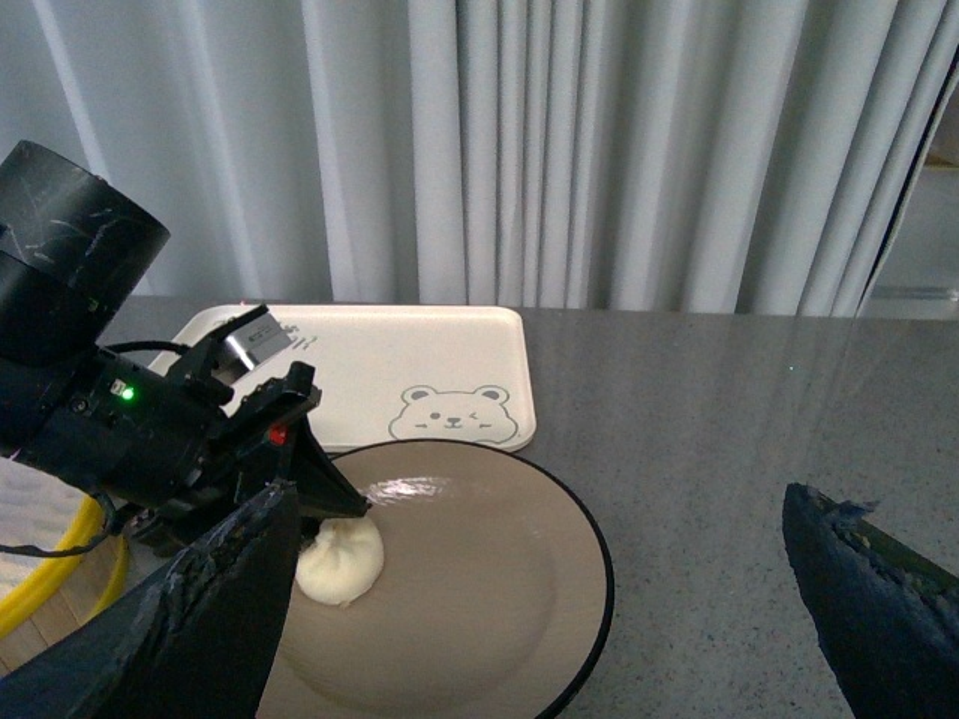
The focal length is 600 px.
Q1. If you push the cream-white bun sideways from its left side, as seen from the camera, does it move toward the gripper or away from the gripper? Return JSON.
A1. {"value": "toward the gripper"}

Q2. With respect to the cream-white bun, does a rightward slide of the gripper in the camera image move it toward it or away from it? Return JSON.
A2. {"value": "away from it"}

